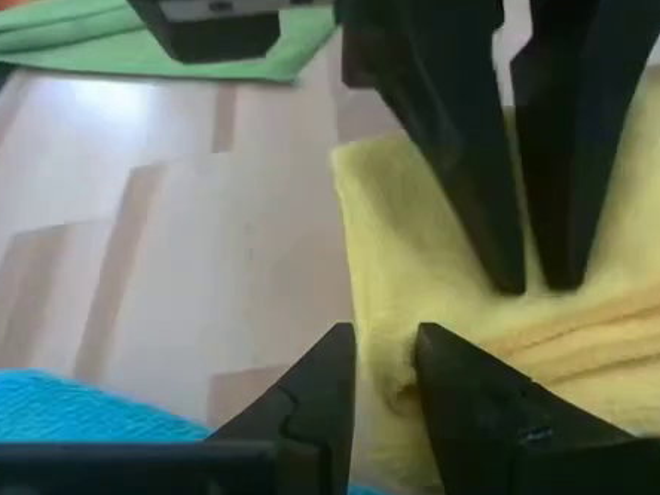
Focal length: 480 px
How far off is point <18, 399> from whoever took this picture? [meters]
roughly 0.130 meters
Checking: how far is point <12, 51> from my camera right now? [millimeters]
roughly 286 millimeters
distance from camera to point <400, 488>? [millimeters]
roughly 103 millimeters
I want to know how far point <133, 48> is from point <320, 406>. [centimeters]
roughly 26.9 centimeters
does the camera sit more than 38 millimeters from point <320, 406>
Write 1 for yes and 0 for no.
1
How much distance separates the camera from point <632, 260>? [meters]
roughly 0.106 meters
